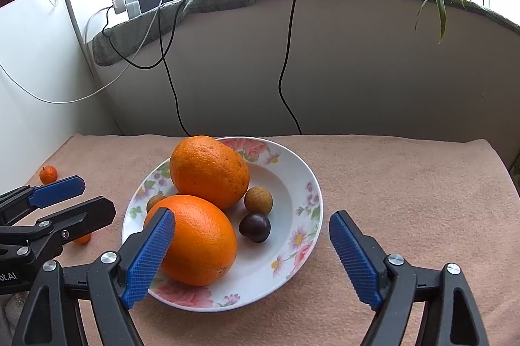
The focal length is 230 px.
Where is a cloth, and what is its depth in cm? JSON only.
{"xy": [436, 204], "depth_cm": 16.4}
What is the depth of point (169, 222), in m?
0.11
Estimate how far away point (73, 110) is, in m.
0.44
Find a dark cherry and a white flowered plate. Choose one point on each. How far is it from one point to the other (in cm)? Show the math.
Dark cherry: at (256, 227), depth ~ 17.1 cm
White flowered plate: at (262, 267), depth ~ 15.0 cm
Offset across the image ~ 2.5 cm
Depth offset = 17.1 - 15.0 = 2.1 cm
Straight-line distance = sqrt(offset across the image**2 + depth offset**2) = sqrt(2.5**2 + 2.1**2) = 3.3 cm
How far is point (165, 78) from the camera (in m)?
0.43
